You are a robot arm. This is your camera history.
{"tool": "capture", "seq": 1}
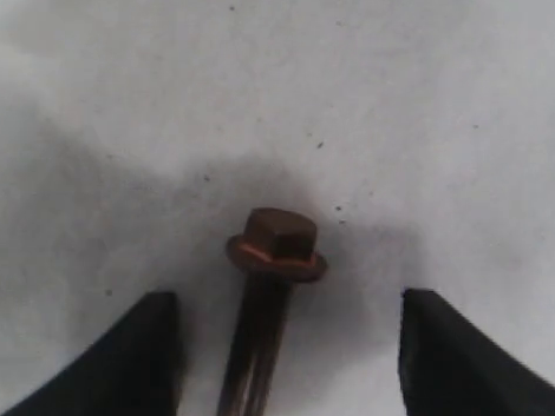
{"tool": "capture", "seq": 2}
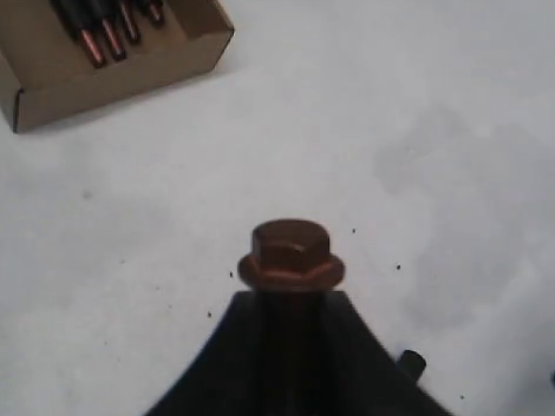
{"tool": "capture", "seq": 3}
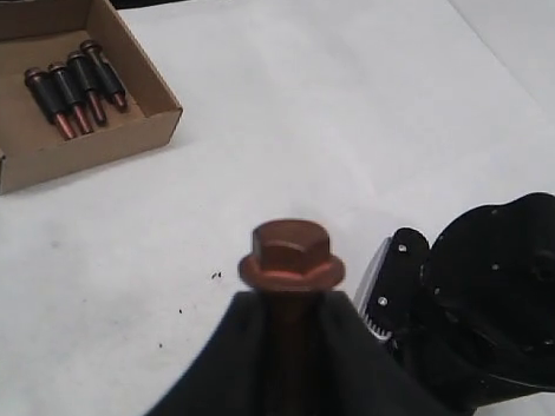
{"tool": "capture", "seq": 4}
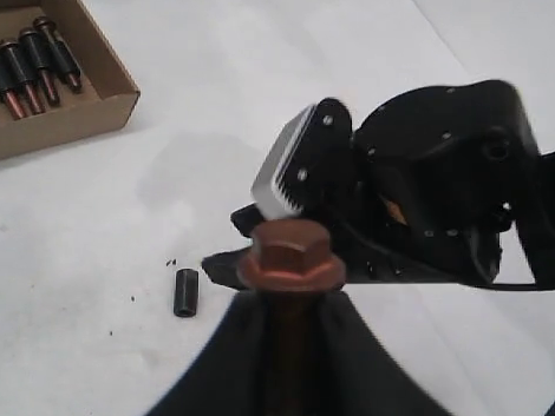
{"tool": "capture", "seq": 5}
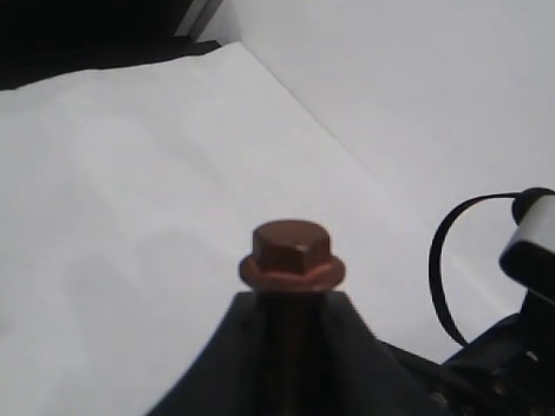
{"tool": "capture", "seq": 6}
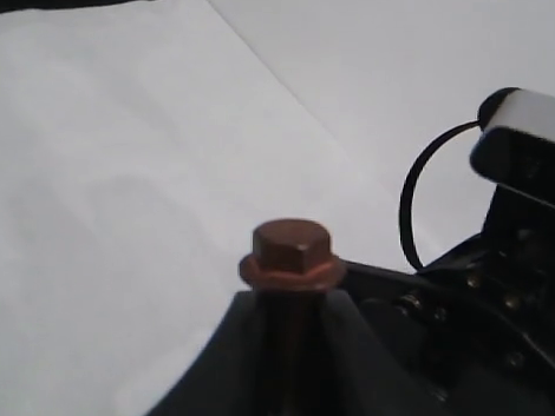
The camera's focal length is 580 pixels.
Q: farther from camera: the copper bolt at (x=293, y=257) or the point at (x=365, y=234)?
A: point at (x=365, y=234)
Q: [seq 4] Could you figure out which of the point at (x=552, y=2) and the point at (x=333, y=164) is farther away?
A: point at (x=552, y=2)
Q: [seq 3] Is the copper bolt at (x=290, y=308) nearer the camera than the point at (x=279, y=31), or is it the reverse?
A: copper bolt at (x=290, y=308)
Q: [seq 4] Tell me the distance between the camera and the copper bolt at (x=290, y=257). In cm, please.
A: 10.4
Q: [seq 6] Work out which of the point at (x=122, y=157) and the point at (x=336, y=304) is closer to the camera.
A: point at (x=336, y=304)
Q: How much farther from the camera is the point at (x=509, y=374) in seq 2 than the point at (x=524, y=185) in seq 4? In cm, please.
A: 20.6
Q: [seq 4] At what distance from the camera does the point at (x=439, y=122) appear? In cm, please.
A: 25.1
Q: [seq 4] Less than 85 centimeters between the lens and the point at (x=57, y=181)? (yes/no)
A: yes
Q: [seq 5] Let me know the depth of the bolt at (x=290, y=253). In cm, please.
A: 10.4
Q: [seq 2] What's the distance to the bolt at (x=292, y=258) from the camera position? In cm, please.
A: 10.5
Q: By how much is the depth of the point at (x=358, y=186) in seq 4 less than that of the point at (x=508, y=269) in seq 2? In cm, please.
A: 20.9
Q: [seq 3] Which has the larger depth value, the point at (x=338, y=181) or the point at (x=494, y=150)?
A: point at (x=494, y=150)
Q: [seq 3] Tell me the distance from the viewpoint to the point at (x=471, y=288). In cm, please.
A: 29.1
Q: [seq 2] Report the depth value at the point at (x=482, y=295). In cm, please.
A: 46.9
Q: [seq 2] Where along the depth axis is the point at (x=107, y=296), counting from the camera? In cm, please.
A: 35.3
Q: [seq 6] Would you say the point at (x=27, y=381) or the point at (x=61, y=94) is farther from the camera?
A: point at (x=61, y=94)
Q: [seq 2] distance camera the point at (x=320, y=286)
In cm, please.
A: 10.5
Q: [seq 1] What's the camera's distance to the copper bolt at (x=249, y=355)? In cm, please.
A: 12.5
